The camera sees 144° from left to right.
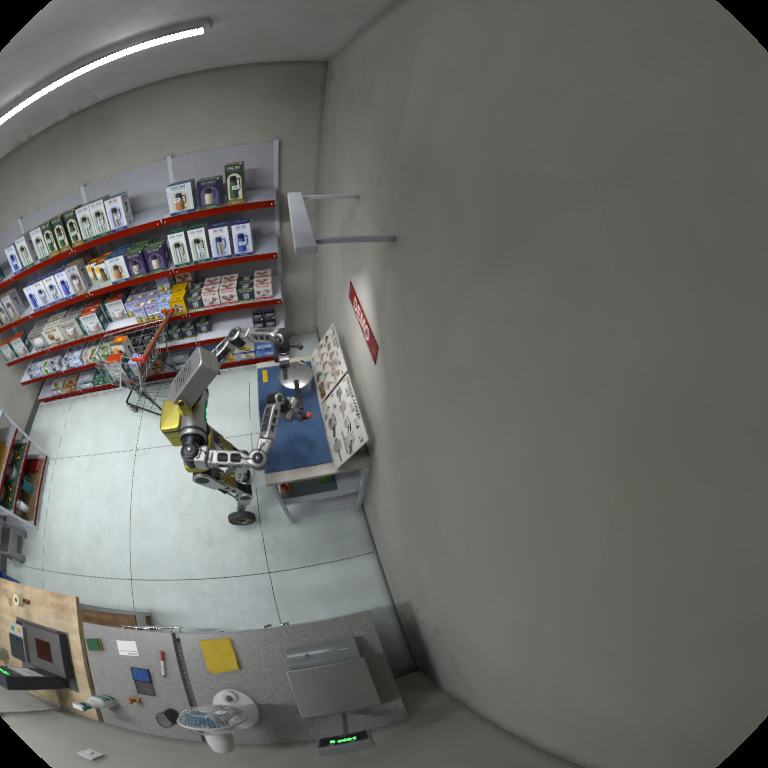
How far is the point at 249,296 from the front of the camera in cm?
233.0

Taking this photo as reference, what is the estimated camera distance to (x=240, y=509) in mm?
1870

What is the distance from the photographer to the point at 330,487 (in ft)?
5.94

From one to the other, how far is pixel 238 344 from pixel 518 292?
1.32 meters

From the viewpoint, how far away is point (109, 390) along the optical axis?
8.123ft

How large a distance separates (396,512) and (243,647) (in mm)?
952

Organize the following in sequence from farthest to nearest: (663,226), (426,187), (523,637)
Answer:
(426,187)
(523,637)
(663,226)

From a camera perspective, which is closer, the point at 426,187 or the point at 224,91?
the point at 426,187

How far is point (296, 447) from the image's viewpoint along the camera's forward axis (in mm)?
1559

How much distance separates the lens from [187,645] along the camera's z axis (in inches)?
31.06

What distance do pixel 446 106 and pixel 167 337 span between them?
286.3 centimetres

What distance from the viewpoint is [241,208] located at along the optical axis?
174.4 centimetres

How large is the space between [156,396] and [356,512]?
7.655 feet

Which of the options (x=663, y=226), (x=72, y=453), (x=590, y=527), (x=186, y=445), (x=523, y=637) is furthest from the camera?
(x=72, y=453)

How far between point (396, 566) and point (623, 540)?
1446 mm

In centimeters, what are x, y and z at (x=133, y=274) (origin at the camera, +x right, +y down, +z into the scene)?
(-197.6, -86.4, 173.6)

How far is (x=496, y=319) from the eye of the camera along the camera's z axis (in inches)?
19.26

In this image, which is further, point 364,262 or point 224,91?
point 224,91

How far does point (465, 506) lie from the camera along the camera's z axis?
67.9 centimetres

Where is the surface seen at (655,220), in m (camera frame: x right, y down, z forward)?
(0.273, -0.165, 0.189)

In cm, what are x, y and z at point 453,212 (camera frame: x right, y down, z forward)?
(14.0, -34.6, 54.0)

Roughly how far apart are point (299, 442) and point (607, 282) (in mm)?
1550

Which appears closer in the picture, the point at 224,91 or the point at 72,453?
the point at 224,91
